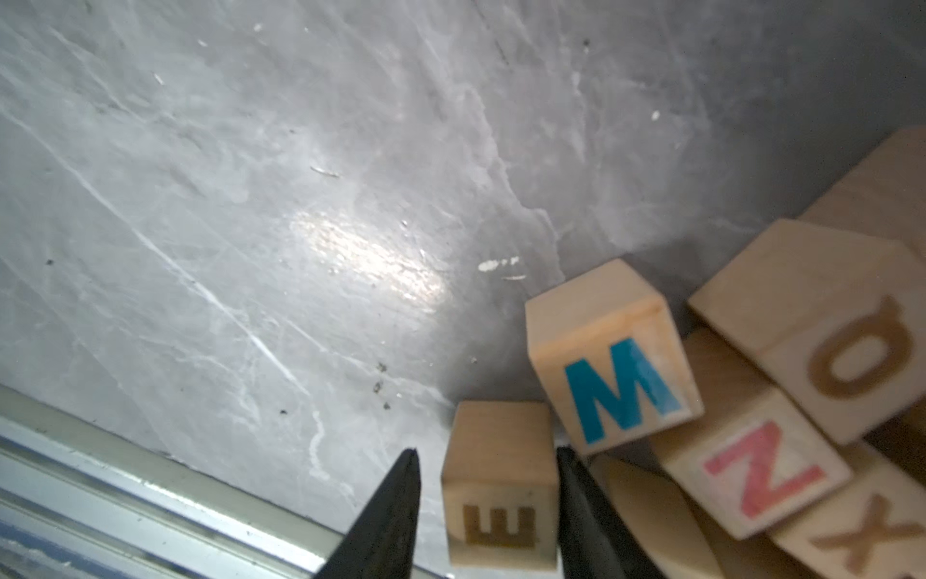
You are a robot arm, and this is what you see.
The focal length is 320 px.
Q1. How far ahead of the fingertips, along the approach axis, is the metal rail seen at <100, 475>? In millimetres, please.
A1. 22 mm

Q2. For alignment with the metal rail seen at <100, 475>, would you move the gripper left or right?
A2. left

